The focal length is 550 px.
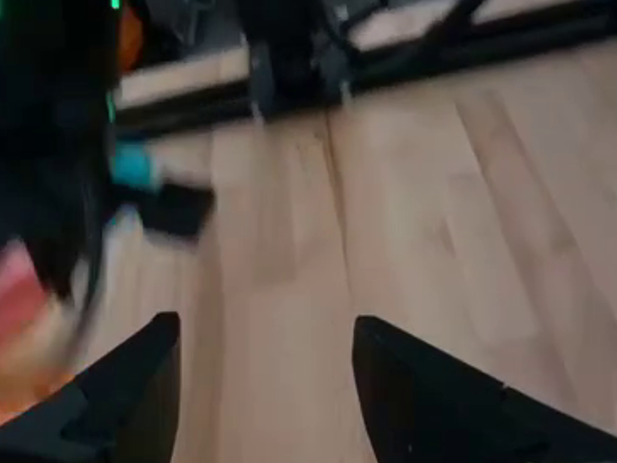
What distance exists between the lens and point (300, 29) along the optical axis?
0.643 meters

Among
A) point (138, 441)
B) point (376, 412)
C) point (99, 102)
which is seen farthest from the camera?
point (99, 102)

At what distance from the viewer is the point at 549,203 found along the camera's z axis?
1.745ft

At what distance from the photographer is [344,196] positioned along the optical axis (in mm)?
588

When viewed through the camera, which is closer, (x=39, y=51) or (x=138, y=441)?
(x=138, y=441)

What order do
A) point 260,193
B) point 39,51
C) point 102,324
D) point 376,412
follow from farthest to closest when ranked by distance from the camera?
point 260,193 → point 102,324 → point 39,51 → point 376,412

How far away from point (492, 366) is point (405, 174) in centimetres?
23.5

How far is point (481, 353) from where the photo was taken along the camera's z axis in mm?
431

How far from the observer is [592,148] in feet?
1.876

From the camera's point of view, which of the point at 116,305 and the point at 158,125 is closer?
the point at 116,305

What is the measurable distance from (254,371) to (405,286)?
150 mm

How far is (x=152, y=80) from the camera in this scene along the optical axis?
839 mm

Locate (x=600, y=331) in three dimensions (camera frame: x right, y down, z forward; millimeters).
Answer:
(209, 73, 428)

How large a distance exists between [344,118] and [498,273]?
0.286m

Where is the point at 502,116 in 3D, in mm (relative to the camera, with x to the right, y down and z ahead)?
(204, -122, 629)

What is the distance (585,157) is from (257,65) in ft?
1.339

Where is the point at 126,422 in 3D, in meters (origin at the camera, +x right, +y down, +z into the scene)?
(-0.021, 0.022, 0.061)

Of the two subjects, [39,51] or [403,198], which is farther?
[403,198]

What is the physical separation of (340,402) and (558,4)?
0.580 metres

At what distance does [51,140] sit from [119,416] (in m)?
0.219

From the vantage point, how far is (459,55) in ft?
2.301

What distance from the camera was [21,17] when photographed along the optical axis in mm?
215

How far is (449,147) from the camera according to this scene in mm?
610
